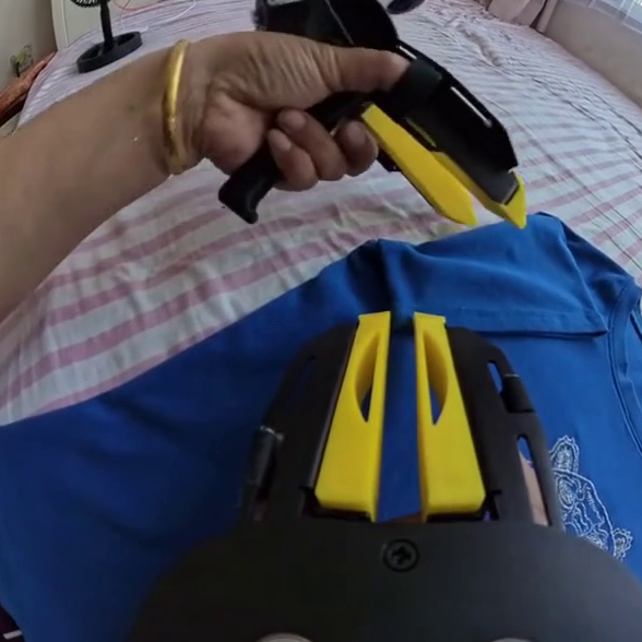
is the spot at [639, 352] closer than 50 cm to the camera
Yep.

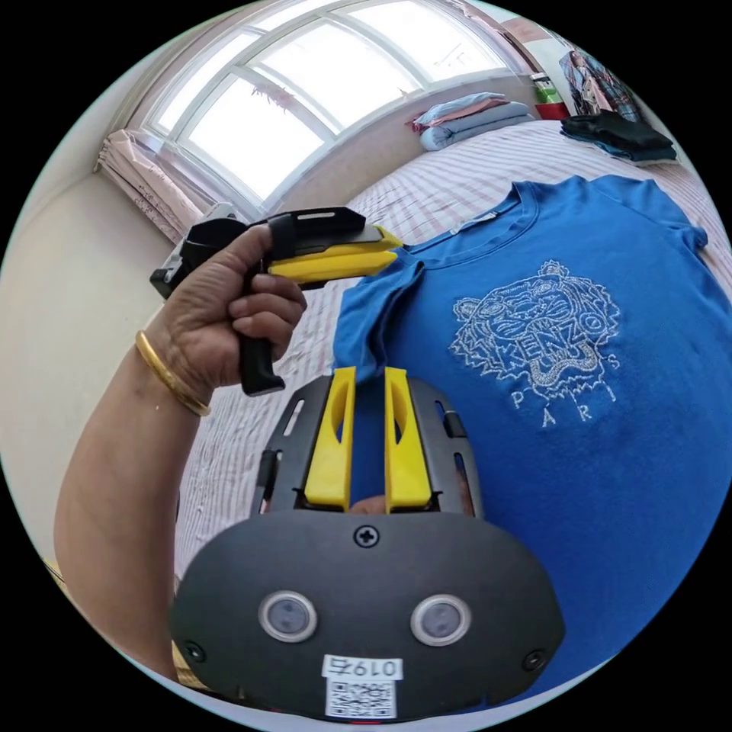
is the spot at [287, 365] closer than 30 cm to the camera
Nope.

